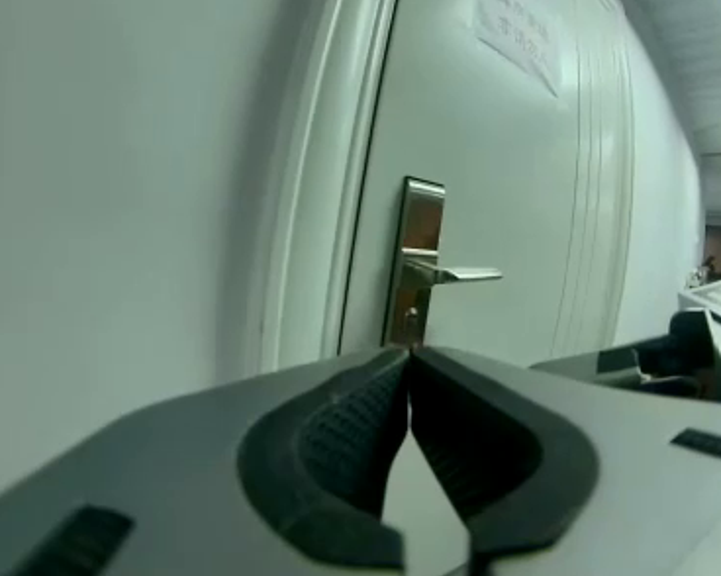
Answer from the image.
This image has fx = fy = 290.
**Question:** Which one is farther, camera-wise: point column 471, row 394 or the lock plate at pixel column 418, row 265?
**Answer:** The lock plate at pixel column 418, row 265

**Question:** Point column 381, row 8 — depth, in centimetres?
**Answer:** 28.9 centimeters

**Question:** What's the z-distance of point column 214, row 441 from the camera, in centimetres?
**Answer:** 6.2 centimeters

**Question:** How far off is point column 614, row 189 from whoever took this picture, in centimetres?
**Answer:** 68.8 centimeters

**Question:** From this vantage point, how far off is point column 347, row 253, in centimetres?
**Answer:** 38.0 centimeters

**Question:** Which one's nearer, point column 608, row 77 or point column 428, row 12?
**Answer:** Point column 428, row 12

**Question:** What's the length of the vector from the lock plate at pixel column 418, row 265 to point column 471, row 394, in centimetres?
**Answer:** 34.1 centimeters

